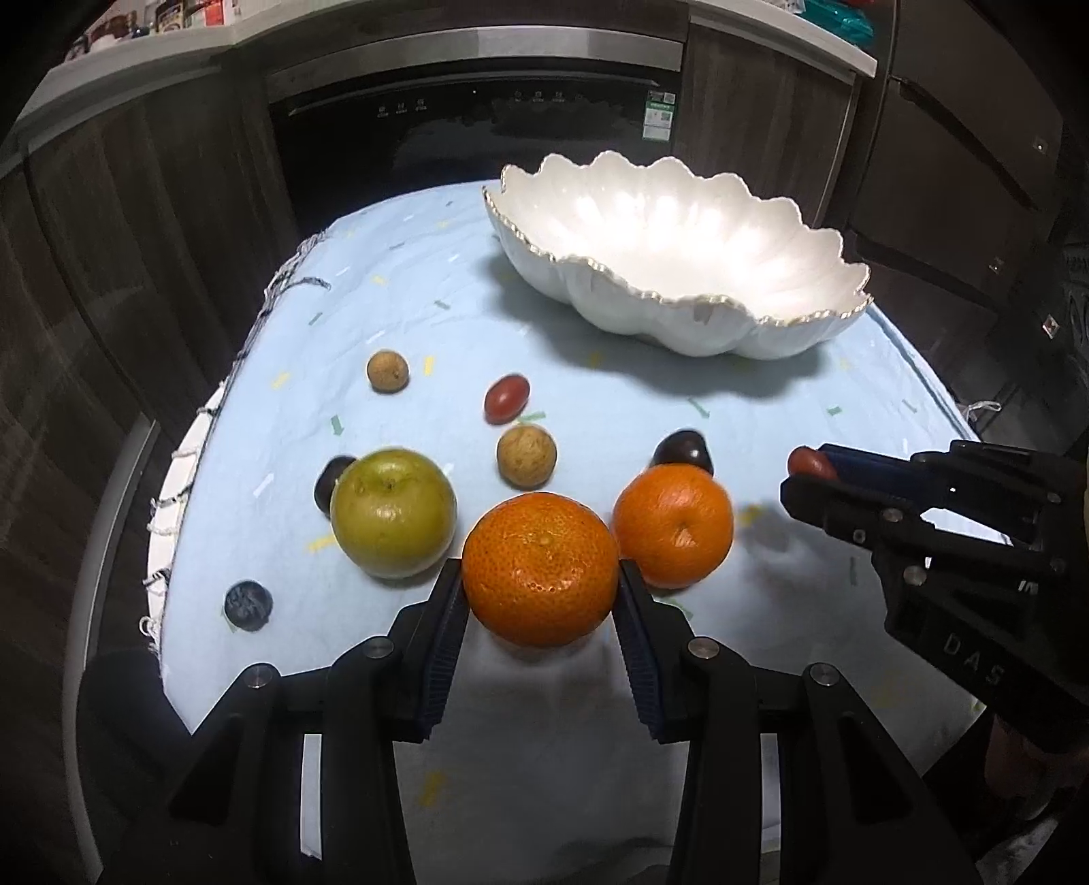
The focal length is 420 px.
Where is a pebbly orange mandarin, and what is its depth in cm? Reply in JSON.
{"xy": [542, 569], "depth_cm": 9.9}
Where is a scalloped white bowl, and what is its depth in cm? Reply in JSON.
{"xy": [680, 300], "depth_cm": 16.9}
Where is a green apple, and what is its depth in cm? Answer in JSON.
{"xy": [392, 515], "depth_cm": 13.2}
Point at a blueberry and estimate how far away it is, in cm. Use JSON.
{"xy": [249, 604], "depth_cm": 13.5}
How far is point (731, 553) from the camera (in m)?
0.17
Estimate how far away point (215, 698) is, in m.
0.12
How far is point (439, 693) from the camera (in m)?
0.07
